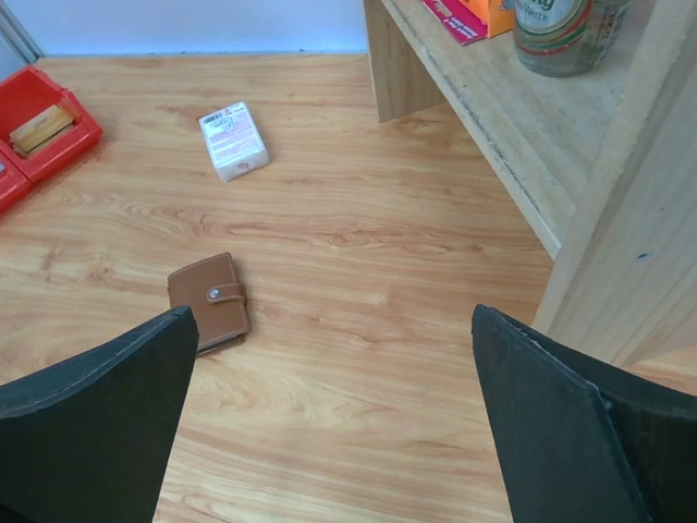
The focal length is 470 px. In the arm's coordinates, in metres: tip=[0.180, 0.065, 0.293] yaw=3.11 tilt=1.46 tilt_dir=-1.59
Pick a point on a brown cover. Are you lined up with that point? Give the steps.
Brown cover: pixel (205, 286)
Spot straight below the gripper: (387, 471)
Error right in the image ≈ -0.182 m
Error up in the image ≈ 0.187 m
Image right, in the arm's axes = (cos(yaw), sin(yaw)) = (cos(3.11), sin(3.11)) = (-1.000, 0.032)
Image up, in the arm's axes = (-sin(yaw), cos(yaw)) = (-0.032, -1.000)
Move = error right · image right + error up · image up = -0.182 · (-1.000, 0.032) + 0.187 · (-0.032, -1.000) = (0.176, -0.193) m
Goal = tip + move = (0.180, 0.065) + (0.176, -0.193) = (0.356, -0.128) m
Length of the move = √(0.176² + (-0.193)²) = 0.261 m
Lined up (within 0.02 m)? 0.261 ≥ 0.02, so no
